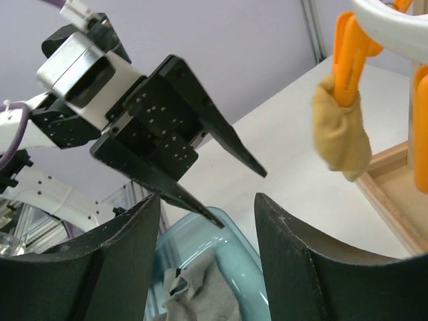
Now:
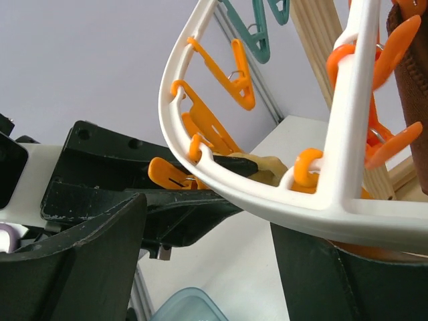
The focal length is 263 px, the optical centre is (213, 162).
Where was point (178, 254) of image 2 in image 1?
[195, 177]
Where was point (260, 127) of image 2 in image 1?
[297, 62]
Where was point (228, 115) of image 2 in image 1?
[267, 42]
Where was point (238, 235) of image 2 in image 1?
hidden
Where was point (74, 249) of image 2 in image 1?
on the gripper
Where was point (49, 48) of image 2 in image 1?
out of view
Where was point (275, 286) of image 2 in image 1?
hidden
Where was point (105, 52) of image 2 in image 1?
out of view
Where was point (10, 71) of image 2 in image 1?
out of view
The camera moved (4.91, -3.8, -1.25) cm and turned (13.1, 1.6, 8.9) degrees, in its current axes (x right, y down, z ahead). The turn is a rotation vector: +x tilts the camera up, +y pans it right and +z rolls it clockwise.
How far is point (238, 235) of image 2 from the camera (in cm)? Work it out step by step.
Same point in image 1: hidden, so can't triangulate
Depth ~ 66.4 cm
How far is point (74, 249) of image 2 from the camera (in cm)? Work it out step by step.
Same point in image 1: it moves with the camera, so can't triangulate
Depth ~ 7.2 cm
